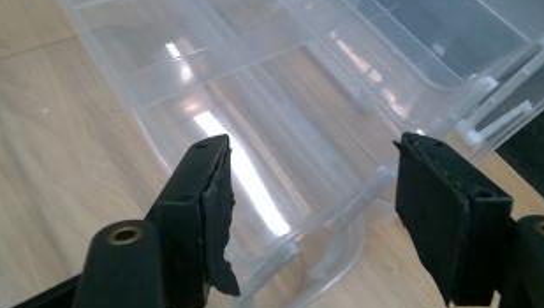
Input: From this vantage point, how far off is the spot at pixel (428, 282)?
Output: Approx. 300 mm
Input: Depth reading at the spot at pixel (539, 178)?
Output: Approx. 1222 mm
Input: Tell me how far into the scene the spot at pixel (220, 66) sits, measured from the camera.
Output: Approx. 368 mm
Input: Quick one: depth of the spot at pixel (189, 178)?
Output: Approx. 82 mm
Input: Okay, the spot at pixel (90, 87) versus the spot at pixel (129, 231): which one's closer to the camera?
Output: The spot at pixel (129, 231)
